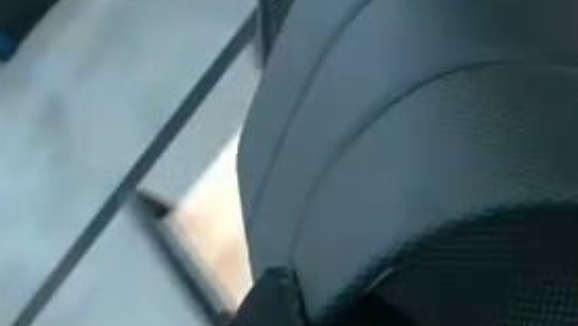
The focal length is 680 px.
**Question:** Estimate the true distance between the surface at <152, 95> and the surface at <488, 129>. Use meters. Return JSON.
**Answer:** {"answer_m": 2.109}

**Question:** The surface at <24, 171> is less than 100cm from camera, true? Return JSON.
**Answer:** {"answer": false}

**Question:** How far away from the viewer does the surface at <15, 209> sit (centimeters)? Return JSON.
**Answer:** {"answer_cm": 234.3}

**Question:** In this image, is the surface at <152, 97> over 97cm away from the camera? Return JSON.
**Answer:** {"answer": true}

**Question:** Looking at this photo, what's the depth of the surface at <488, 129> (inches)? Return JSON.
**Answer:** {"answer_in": 3.6}

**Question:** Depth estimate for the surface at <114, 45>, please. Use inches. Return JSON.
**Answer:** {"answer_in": 93.5}

